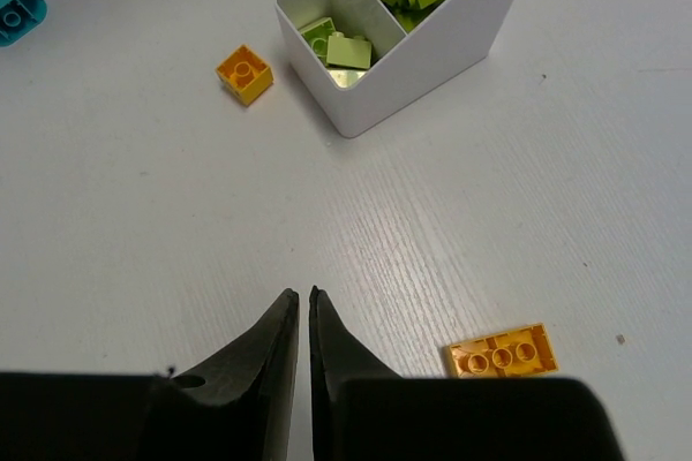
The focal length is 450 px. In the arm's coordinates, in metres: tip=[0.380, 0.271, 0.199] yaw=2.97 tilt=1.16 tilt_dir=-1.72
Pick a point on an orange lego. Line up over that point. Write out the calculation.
Orange lego: at (516, 353)
Where the gripper would land: (327, 341)
Offset right in the picture ~ 0.124 m
Offset up in the picture ~ -0.009 m
Picture right, in the arm's axes = (cos(yaw), sin(yaw)) = (cos(2.97), sin(2.97)) = (-0.985, 0.171)
Picture up, in the arm's axes = (-sin(yaw), cos(yaw)) = (-0.171, -0.985)
Move = offset right * picture right + offset up * picture up = 0.124 * (-0.985, 0.171) + (-0.009) * (-0.171, -0.985) = (-0.121, 0.030) m
New position = tip + move = (0.380, 0.271) + (-0.121, 0.030) = (0.259, 0.301) m
Length of the move = sqrt((-0.121)**2 + 0.030**2) = 0.125 m
Lined up before moving (within 0.02 m)? 0.125 >= 0.02, so no
